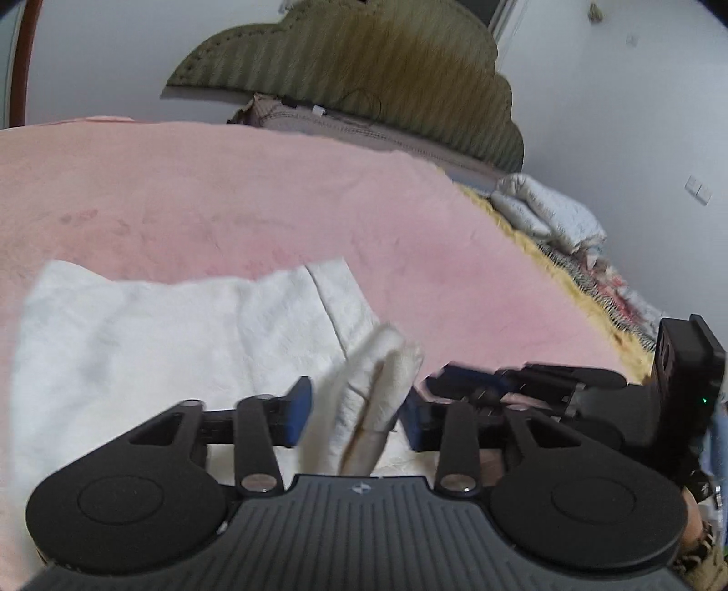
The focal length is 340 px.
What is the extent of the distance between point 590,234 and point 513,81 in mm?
1260

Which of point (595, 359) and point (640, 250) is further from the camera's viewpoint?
point (640, 250)

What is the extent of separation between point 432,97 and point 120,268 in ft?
5.83

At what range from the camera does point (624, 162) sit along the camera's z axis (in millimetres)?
1399

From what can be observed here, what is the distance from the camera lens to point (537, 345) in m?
0.40

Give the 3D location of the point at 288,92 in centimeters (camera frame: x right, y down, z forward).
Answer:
(-32.0, -95.7, 128.1)

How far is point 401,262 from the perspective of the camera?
1.395ft

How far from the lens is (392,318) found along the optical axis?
330mm

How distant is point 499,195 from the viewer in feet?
3.45

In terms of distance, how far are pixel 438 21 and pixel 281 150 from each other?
138.3cm

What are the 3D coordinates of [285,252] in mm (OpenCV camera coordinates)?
(-79, -59, 355)

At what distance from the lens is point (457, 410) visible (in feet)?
0.31

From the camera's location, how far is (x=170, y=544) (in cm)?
4.1

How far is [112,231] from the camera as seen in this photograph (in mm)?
275

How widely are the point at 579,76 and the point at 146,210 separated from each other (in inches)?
99.53

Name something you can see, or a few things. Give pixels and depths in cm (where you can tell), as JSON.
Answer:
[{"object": "pink blanket", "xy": [227, 191], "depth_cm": 41.0}, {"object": "folded pale quilt", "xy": [546, 213], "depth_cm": 94.8}, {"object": "yellowish fringed cover", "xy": [558, 273]}, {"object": "white wall", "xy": [614, 113], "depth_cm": 139.6}, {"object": "white pants", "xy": [150, 345], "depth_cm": 19.3}, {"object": "olive scalloped headboard", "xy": [364, 68], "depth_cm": 131.4}]

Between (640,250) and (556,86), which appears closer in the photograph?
(640,250)

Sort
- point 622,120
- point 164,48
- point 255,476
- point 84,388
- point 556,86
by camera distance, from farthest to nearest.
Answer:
point 556,86 > point 622,120 > point 164,48 > point 84,388 > point 255,476
